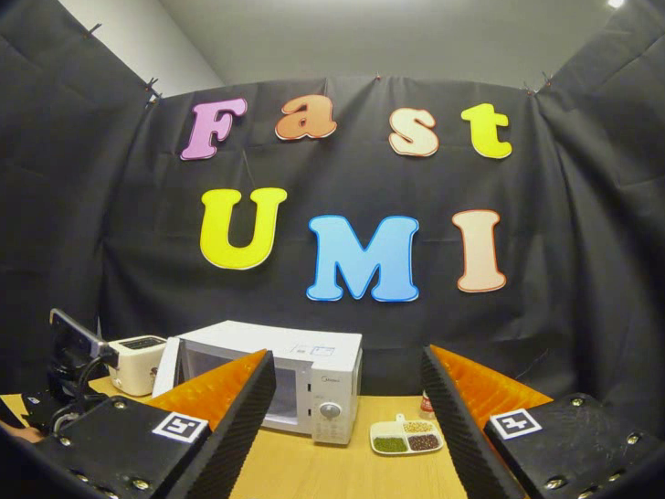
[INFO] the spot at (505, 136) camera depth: 35.3 inches
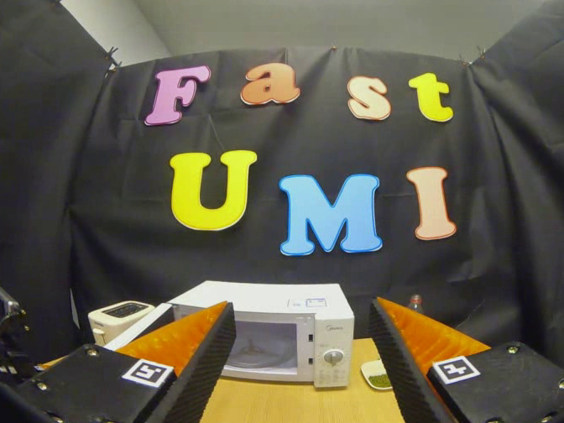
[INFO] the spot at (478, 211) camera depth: 32.6 inches
